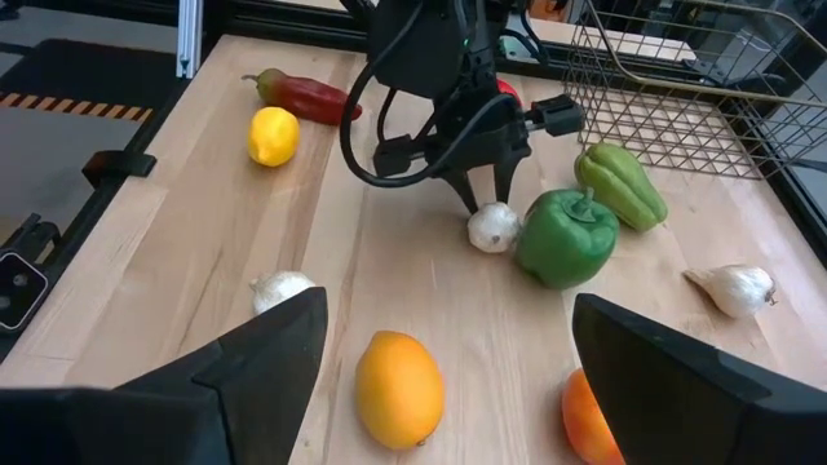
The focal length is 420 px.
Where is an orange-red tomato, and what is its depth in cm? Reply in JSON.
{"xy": [589, 437], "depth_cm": 26.6}
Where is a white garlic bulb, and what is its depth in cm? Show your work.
Position in the image: (277, 286)
Edges: (254, 298), (301, 274)
Apparent size = √((301 − 254)² + (298 − 274)²) = 53 px
True size ≈ 3.7 cm
Distance from the camera = focal length × true size / apparent size = 420 × 3.7 / 53 = 29.3 cm
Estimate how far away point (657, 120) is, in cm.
57.7
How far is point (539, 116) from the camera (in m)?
0.350
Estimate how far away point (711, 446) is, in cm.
6.4
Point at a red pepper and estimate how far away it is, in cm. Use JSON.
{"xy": [312, 98], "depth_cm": 46.7}
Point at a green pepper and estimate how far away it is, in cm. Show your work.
Position in the image: (570, 230)
Edges: (537, 277), (592, 200)
Apparent size = √((592 − 537)² + (277 − 200)²) = 95 px
True size ≈ 7.7 cm
Distance from the camera = focal length × true size / apparent size = 420 × 7.7 / 95 = 34.0 cm
